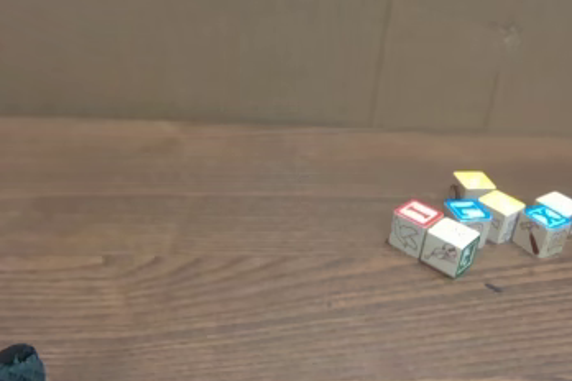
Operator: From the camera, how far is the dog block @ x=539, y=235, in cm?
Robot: Somewhere near 43.0 cm.
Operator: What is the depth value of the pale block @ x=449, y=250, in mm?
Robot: Around 394 mm.
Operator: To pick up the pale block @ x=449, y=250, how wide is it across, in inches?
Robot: roughly 1.5 in
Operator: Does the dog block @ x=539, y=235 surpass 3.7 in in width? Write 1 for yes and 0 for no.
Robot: 0
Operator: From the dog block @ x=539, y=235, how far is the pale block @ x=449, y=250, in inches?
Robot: ~3.6 in
